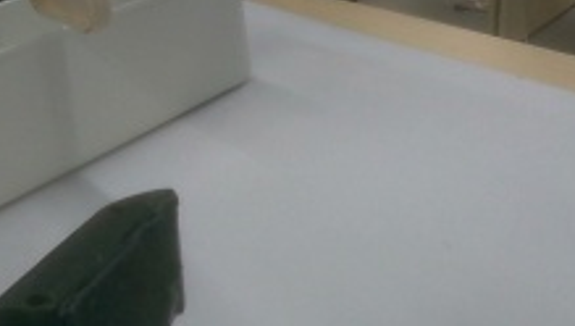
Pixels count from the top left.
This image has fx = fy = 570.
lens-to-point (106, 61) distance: 387 mm
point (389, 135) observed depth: 387 mm
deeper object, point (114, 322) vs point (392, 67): point (392, 67)
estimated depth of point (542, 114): 381 mm
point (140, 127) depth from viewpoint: 425 mm
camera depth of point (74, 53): 372 mm
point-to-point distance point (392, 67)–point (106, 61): 218 mm
